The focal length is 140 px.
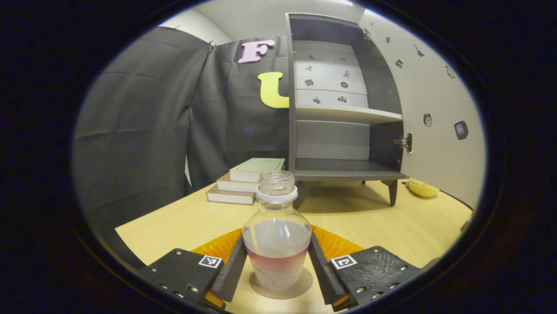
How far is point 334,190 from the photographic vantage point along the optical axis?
0.55 metres

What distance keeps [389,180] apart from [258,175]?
0.44 m

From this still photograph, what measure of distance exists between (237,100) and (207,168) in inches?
22.18

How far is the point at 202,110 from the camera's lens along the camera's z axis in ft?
2.70

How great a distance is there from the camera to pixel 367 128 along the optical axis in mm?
559

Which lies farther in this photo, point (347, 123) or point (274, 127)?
point (274, 127)

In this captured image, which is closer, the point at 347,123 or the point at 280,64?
the point at 347,123

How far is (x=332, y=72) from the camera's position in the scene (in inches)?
22.09

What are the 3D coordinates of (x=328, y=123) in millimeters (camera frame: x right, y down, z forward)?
(234, -186, 586)

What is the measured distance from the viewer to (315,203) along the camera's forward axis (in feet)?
1.45

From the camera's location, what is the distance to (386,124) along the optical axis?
409 mm

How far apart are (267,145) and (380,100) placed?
0.67 meters

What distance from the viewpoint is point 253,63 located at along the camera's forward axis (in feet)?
2.52

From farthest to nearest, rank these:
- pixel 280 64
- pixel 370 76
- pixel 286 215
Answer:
pixel 280 64 > pixel 370 76 > pixel 286 215

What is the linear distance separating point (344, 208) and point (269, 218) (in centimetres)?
38.7

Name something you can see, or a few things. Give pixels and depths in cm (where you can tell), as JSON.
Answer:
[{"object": "round coaster", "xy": [300, 288]}, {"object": "books", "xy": [248, 177], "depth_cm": 45.1}, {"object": "bottle", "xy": [276, 235], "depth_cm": 9.2}, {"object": "cabinet", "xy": [339, 113], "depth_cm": 38.2}]

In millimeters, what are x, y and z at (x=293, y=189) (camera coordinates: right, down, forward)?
(13, 26, 107)

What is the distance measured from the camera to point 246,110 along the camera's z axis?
2.646ft
